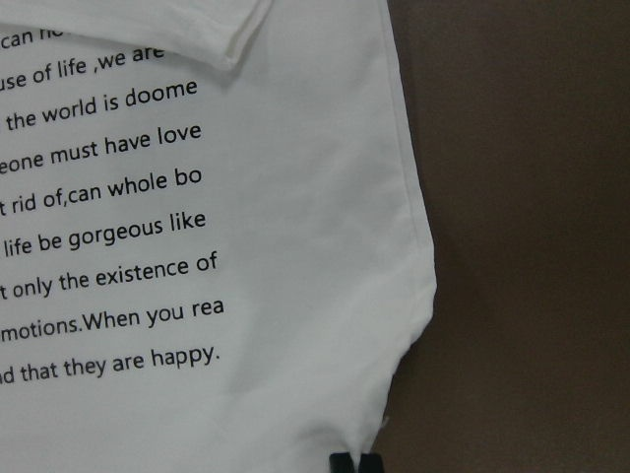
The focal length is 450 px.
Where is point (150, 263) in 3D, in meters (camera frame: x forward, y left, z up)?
(0.232, 0.085, -0.015)

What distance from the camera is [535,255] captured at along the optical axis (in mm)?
211

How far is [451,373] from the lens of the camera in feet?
0.705

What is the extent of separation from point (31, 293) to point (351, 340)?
17.0cm

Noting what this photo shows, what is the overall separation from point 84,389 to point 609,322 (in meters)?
0.259

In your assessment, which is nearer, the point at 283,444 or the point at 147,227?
the point at 283,444

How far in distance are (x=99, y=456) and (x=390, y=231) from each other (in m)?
0.188

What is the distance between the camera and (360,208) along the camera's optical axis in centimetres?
21.9

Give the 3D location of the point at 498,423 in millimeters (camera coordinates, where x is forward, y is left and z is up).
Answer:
(212, -85, -88)

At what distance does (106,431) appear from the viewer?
0.234m

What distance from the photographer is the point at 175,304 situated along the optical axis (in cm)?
23.0

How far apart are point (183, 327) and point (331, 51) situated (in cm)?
15.5

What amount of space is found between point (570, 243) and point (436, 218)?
2.41 inches

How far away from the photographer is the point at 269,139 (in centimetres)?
22.5

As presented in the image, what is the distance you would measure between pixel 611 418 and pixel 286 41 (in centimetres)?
23.3

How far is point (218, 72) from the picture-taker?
22.8cm

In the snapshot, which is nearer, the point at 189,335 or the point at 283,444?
the point at 283,444

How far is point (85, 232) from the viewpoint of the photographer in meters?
0.236

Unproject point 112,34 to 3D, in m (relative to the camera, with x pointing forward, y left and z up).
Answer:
(0.235, 0.105, 0.103)

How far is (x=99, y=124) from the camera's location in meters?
0.236

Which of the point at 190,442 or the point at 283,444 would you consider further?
the point at 190,442
